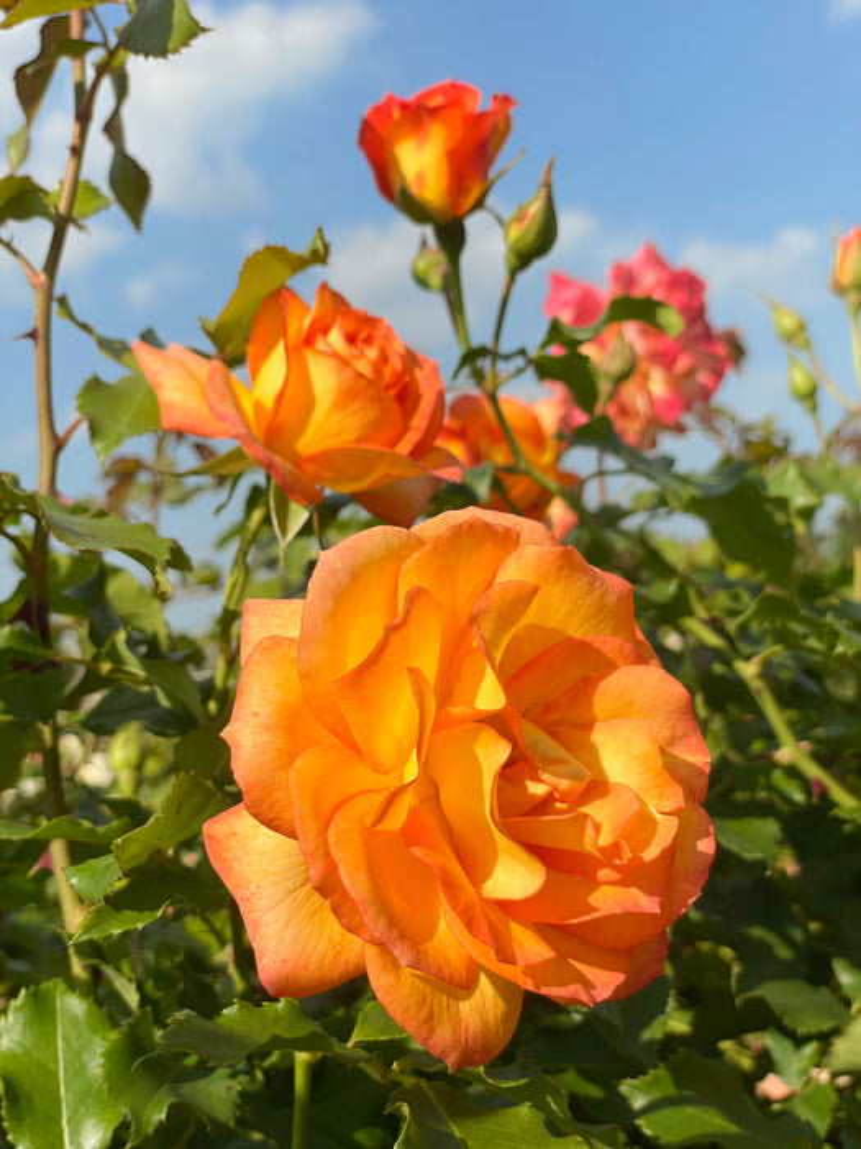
camera to the thorny stem @ column 53, row 450 distance pls
Options: 42 centimetres | 27 centimetres | 18 centimetres | 64 centimetres
42 centimetres
